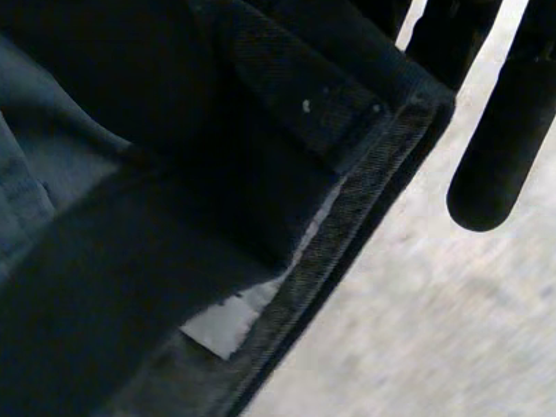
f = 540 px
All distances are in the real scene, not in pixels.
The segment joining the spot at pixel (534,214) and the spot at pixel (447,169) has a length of 114 millimeters.
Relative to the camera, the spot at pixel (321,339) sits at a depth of 679 millimeters.
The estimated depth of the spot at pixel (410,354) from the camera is 651 millimeters.
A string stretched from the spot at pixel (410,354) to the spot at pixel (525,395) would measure 137 millimeters.
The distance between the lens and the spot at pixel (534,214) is 624 millimeters.
